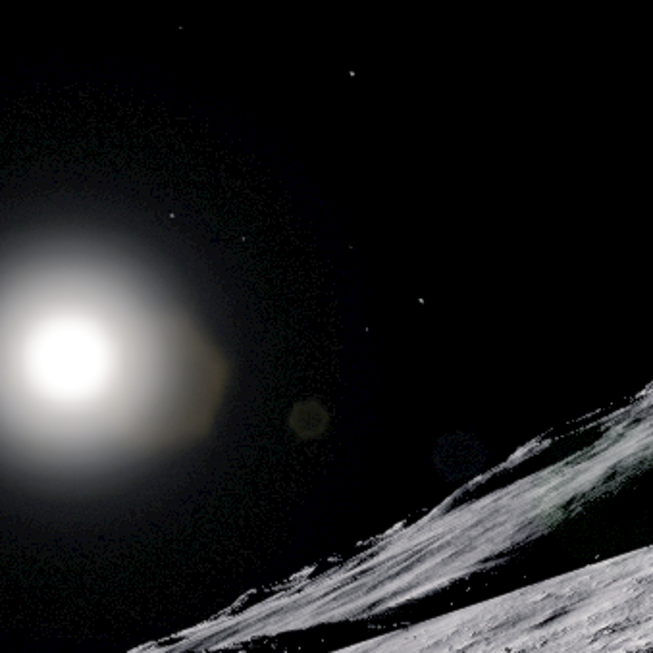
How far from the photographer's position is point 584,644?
2.45 m

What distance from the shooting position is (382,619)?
50.5 metres

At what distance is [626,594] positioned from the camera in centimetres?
335

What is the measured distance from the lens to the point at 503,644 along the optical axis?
11.2 feet

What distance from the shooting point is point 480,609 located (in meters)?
5.47

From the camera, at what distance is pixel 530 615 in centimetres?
422

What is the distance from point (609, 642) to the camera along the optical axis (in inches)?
90.0
